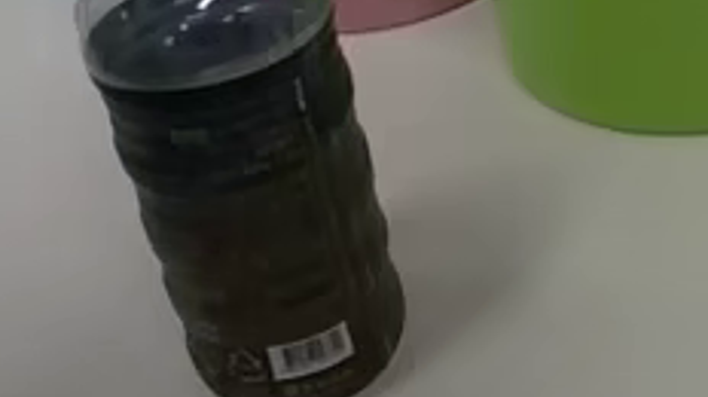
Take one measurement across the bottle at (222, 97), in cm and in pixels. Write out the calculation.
Physical span ≈ 6.4 cm
Endpoints: (113, 134), (342, 57)
Span in the image = sqrt((342 - 113)^2 + (134 - 57)^2) = 242 px
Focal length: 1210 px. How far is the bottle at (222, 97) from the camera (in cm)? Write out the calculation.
Depth = focal length * physical span / span in the image = 1210 * 6.4 / 242 = 32.0 cm
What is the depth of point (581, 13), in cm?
43.5
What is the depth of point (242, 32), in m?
0.299
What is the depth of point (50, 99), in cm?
55.8
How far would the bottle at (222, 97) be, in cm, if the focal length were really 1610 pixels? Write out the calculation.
Depth = focal length * physical span / span in the image = 1610 * 6.4 / 242 = 42.6 cm
